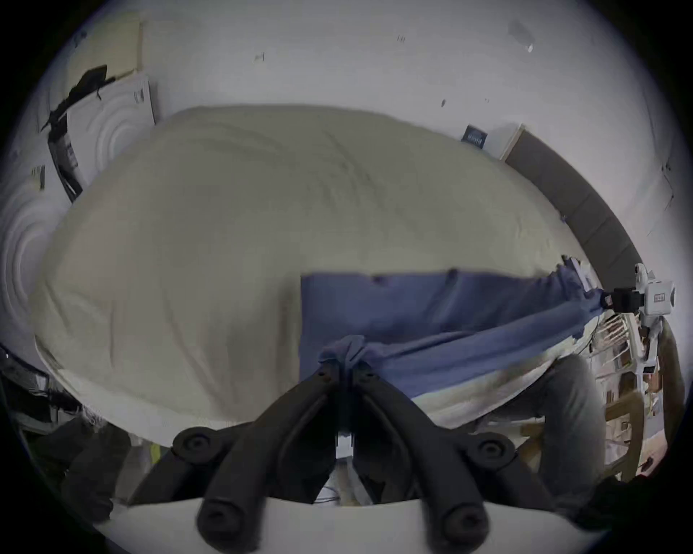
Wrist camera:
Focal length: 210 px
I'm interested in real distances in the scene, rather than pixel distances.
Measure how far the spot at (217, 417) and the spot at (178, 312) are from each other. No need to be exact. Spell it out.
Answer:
One hundred eight millimetres.
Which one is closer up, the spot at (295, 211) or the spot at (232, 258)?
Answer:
The spot at (232, 258).
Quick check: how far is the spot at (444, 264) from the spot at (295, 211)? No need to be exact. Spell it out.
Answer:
Two hundred fifteen millimetres.
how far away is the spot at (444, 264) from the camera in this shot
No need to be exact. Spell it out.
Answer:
Two hundred sixty-two millimetres.
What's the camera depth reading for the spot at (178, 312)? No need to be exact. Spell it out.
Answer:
One hundred fifty-eight millimetres.
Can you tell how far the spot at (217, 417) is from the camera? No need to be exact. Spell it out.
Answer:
One hundred twenty-six millimetres.
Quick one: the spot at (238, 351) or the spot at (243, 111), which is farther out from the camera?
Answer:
The spot at (243, 111).
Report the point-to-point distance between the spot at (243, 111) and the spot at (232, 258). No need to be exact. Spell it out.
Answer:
Seven hundred forty-nine millimetres.
